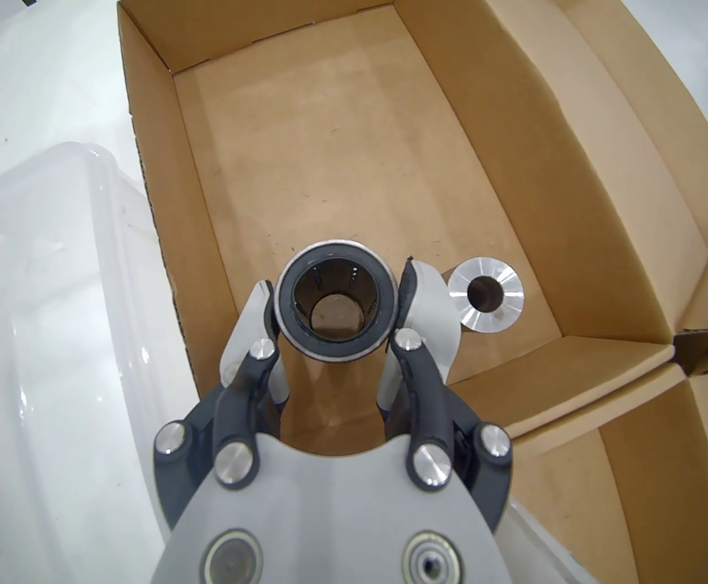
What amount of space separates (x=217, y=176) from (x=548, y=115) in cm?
21.4

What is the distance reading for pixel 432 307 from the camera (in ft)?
0.32

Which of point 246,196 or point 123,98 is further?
point 123,98

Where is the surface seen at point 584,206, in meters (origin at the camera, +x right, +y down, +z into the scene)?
(0.125, -0.039, 0.128)

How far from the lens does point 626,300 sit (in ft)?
0.40

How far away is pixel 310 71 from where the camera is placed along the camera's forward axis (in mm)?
206

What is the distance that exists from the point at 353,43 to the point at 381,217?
153mm

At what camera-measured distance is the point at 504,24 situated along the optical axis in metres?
0.13

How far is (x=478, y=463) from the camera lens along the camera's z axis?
0.206ft

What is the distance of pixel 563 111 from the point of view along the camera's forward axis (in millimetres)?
123

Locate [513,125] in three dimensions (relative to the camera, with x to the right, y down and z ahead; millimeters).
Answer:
(103, -94, 152)

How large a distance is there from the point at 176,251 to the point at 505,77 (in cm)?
20.9

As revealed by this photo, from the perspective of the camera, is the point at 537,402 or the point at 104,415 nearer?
the point at 537,402

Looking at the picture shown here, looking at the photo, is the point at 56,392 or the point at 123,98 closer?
the point at 56,392

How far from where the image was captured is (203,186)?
0.20m

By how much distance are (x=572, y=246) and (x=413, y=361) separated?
13.2 cm

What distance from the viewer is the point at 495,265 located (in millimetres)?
128

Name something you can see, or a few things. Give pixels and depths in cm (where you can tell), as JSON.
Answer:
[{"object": "silver bushing", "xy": [459, 304]}, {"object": "cardboard box", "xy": [310, 138], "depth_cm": 19.7}, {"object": "bearing", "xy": [283, 301], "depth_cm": 10.8}]
